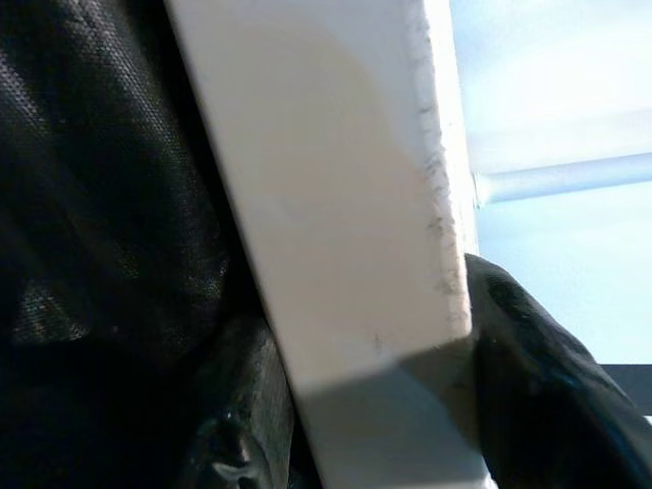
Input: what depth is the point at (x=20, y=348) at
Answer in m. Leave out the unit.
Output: 0.074
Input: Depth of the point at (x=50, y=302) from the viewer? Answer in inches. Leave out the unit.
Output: 2.9
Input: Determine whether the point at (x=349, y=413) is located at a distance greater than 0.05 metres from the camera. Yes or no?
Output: yes
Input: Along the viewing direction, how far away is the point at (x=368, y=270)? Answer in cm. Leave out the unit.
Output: 6.5
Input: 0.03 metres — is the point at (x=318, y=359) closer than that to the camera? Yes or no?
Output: no
